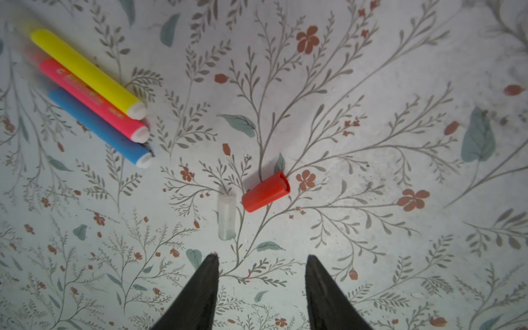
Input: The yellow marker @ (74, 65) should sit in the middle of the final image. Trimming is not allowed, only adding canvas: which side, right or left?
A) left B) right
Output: A
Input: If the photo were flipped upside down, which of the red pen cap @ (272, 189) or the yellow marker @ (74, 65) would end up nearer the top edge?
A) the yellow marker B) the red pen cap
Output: B
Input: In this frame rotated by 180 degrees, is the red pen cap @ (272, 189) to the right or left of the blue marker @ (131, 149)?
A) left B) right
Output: A
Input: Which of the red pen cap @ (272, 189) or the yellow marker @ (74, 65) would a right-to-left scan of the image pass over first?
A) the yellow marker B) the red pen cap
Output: B
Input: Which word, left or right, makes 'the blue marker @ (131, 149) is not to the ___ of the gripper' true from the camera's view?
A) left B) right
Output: B
